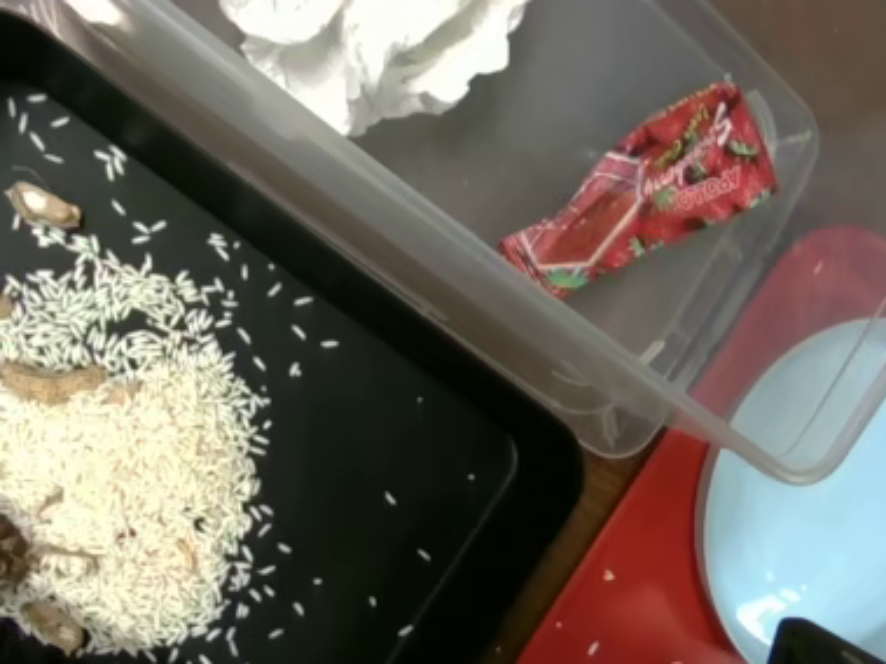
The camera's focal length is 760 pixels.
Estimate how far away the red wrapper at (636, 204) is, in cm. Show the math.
True span: about 4.2 cm
Opposite edges: (613, 152), (656, 246)
Span in the image = sqrt((656 - 613)^2 + (246 - 152)^2) = 103 px
Depth = focal length * true span / span in the image = 760 * 4.2 / 103 = 31.0 cm
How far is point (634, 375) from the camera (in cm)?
22.6
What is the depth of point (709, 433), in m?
0.236
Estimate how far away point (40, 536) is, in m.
0.275
